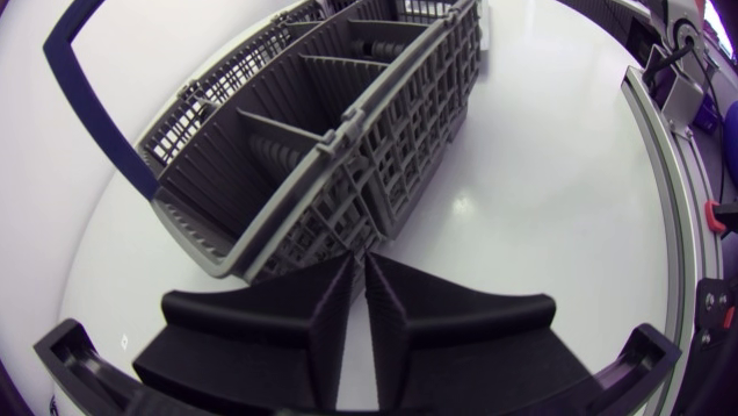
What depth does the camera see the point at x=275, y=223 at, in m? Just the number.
0.076
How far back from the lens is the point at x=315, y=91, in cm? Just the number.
15.5
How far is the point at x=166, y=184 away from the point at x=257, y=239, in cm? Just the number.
7.7
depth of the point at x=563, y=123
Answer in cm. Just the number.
19.7
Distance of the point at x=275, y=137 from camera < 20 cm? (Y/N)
Y
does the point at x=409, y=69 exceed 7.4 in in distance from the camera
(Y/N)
N
